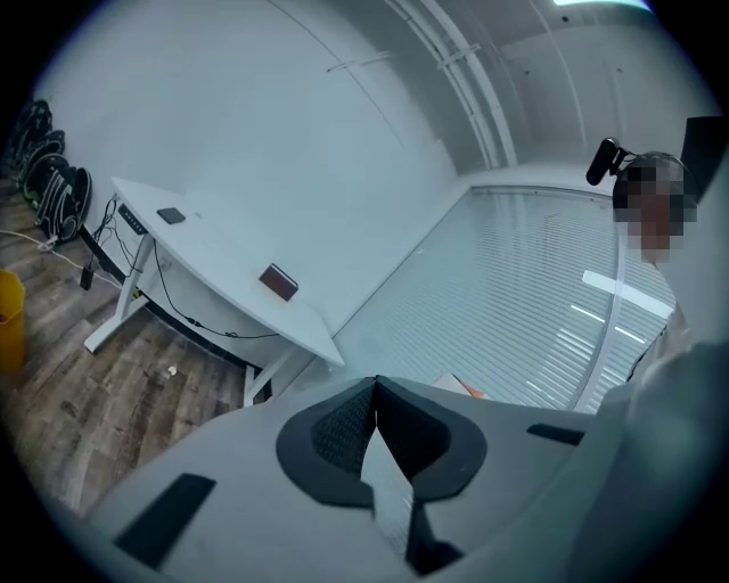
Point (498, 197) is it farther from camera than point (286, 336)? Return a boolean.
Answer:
True
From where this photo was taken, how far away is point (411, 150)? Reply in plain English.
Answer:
I'd estimate 121.3 cm.
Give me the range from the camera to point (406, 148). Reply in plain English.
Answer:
Roughly 118.7 cm.
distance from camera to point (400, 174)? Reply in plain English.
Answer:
It's roughly 124.9 cm from the lens.
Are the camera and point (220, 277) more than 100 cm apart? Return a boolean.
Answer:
False
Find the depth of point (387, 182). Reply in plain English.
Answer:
Estimated at 123.0 cm.
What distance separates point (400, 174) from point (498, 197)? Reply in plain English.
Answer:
Roughly 79.4 cm in a straight line.
